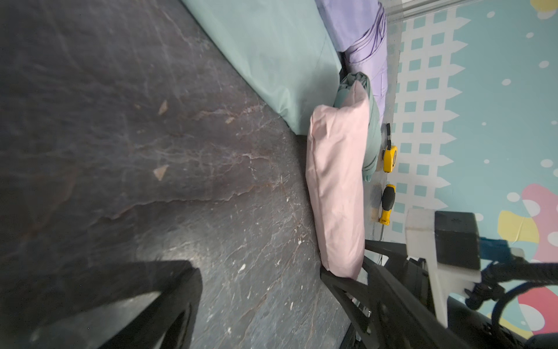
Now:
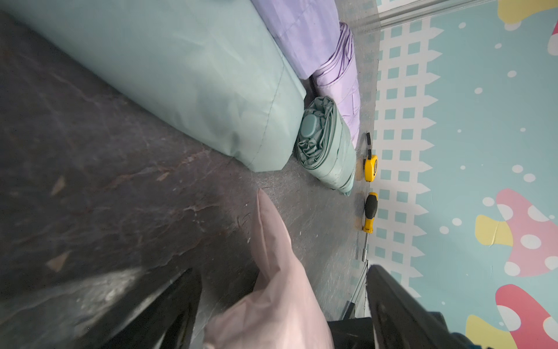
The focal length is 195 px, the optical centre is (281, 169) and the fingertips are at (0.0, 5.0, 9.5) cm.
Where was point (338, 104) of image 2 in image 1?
[370, 80]
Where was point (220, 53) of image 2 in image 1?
[278, 16]
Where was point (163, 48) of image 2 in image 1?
[239, 4]
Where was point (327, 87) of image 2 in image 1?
[359, 64]
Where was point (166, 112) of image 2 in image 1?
[238, 61]
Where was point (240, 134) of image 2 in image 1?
[288, 94]
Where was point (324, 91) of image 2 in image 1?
[356, 68]
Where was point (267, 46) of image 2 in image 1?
[313, 15]
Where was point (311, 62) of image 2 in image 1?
[350, 34]
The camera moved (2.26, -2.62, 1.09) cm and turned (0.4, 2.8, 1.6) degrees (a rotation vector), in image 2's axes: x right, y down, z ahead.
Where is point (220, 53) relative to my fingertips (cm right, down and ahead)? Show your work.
Match in image 1: (278, 16)
Lens distortion: small
Without the rotation = (278, 16) rotated by (-0.4, -2.8, -1.6) degrees = (264, 18)
Parallax in x = 264 - 220 = 44 px
Pixels from centre = 264 - 281 = -17 px
Depth = (focal length × move right - pixels from centre × move ahead) / parallax = (195 × 2.26 - (-17) × 1.09) / 44 = (440.7 - (-18.53)) / 44 = 459.23 / 44 = 10.4 cm
Right of the camera ≈ -3.3 cm
Down from the camera ≈ -5.7 cm
Offset = (right, down, depth) - fingertips = (-3.3, -5.7, 10.4) - (0.0, 5.0, 9.5) = (-3.3, -10.7, 0.9) cm
Between the fingers? no
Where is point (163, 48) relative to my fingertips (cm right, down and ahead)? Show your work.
Match in image 1: (239, 4)
Lens distortion: small
Without the rotation = (239, 4) rotated by (-0.4, -2.8, -1.6) degrees = (225, 6)
Parallax in x = 225 - 163 = 62 px
Pixels from centre = 225 - 281 = -56 px
Depth = (focal length × move right - pixels from centre × move ahead) / parallax = (195 × 2.26 - (-56) × 1.09) / 62 = (440.7 - (-61.04)) / 62 = 501.74 / 62 = 8.1 cm
Right of the camera ≈ -4.9 cm
Down from the camera ≈ -4.7 cm
Offset = (right, down, depth) - fingertips = (-4.9, -4.7, 8.1) - (0.0, 5.0, 9.5) = (-4.9, -9.7, -1.4) cm
Between the fingers? no
